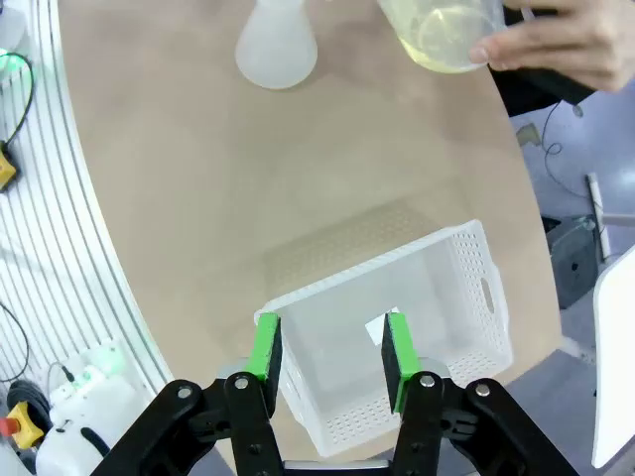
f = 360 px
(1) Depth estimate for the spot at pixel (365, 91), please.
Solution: 44.8 centimeters
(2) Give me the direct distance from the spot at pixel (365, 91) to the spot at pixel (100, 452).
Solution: 62.5 centimeters
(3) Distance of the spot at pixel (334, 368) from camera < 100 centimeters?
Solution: Yes
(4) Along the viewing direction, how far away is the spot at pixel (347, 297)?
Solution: 46.4 centimeters
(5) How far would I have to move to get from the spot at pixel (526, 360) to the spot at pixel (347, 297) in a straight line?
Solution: 34.5 centimeters
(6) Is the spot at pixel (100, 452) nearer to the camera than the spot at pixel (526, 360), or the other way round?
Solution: The spot at pixel (100, 452)
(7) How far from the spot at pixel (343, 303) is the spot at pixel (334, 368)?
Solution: 9.1 centimeters
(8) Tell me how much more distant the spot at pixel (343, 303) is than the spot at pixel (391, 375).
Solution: 34.3 centimeters
